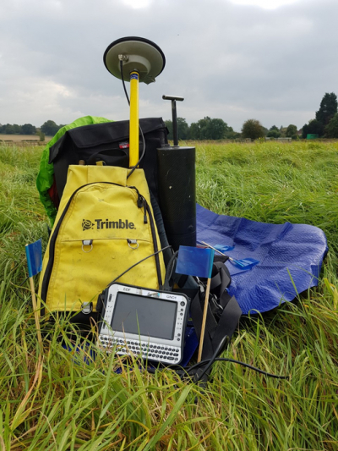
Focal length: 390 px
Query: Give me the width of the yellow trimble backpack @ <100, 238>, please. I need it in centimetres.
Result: around 31.4 centimetres
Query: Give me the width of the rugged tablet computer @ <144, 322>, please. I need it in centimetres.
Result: around 19.7 centimetres
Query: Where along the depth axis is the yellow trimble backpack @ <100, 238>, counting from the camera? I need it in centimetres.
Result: around 99.2 centimetres
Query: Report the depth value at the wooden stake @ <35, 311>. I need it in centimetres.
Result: around 82.6 centimetres
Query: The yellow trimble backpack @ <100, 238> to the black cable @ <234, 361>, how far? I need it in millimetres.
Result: around 444 millimetres
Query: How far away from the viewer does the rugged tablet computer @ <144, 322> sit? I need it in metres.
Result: around 0.901 metres
